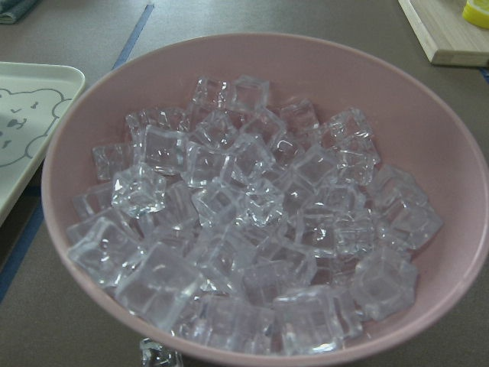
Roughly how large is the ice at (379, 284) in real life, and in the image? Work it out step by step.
Real size ~ 3.2 cm
Endpoints: (353, 297), (415, 267)
Size in the image = sqrt((415 - 353)**2 + (297 - 267)**2) = 69 px
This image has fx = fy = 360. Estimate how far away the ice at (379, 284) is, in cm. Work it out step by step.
Distance from the camera = focal length * real size / size in the image = 360 * 3.2 / 69 = 16.7 cm
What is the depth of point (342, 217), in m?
0.19
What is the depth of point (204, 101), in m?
0.24
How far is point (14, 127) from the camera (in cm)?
30.8
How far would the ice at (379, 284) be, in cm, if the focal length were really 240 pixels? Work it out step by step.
Distance from the camera = focal length * real size / size in the image = 240 * 3.2 / 69 = 11.1 cm
